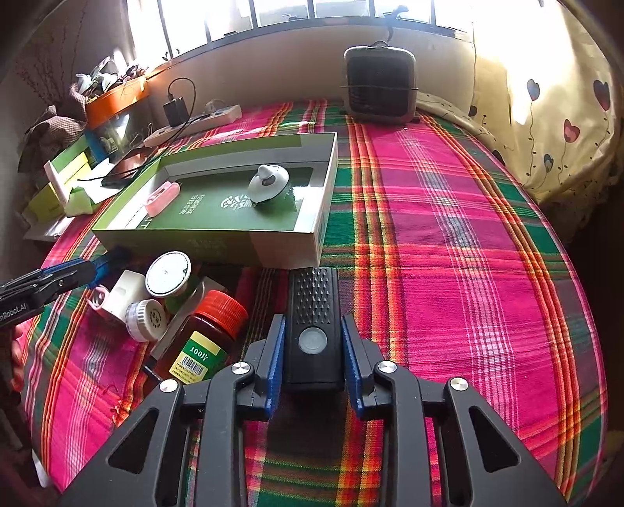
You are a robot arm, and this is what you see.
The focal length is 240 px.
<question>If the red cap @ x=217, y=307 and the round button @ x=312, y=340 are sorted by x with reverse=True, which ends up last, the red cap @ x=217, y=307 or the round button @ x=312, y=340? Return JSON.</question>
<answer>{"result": "the red cap"}</answer>
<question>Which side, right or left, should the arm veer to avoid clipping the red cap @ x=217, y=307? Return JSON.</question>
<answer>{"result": "right"}</answer>
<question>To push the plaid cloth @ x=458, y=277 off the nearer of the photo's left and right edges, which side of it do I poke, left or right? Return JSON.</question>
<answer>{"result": "left"}</answer>
